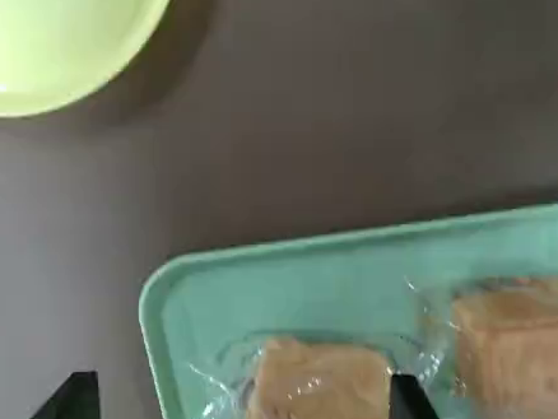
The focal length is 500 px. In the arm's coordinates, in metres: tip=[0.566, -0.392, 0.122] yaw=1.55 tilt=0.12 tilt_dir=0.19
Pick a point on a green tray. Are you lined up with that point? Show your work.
Green tray: at (340, 283)
Spot straight below the gripper: (257, 259)
Gap right in the image ≈ 0.047 m
Gap up in the image ≈ -0.015 m
Image right, in the arm's axes = (cos(yaw), sin(yaw)) = (cos(1.55), sin(1.55)) = (0.021, 1.000)
Image up, in the arm's axes = (-sin(yaw), cos(yaw)) = (-1.000, 0.021)
Move = gap right × image right + gap up × image up = 0.047 × (0.021, 1.000) + (-0.015) × (-1.000, 0.021) = (0.016, 0.047) m
Goal = tip + move = (0.566, -0.392) + (0.016, 0.047) = (0.582, -0.345) m
Distance to move = √(0.016² + 0.047²) = 0.050 m
Lined up (within 0.02 m)? 0.050 ≥ 0.02, so no
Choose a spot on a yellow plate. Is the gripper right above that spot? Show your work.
Yellow plate: at (4, 10)
Spot straight below the gripper: (257, 259)
Gap right in the image ≈ -0.124 m
Gap up in the image ≈ 0.130 m
Image right, in the arm's axes = (cos(yaw), sin(yaw)) = (cos(1.55), sin(1.55)) = (0.021, 1.000)
Image up, in the arm's axes = (-sin(yaw), cos(yaw)) = (-1.000, 0.021)
Move = gap right × image right + gap up × image up = -0.124 × (0.021, 1.000) + 0.130 × (-1.000, 0.021) = (-0.133, -0.121) m
Goal = tip + move = (0.566, -0.392) + (-0.133, -0.121) = (0.433, -0.513) m
Distance to move = √((-0.133)² + (-0.121)²) = 0.180 m
Lined up (within 0.02 m)? 0.180 ≥ 0.02, so no
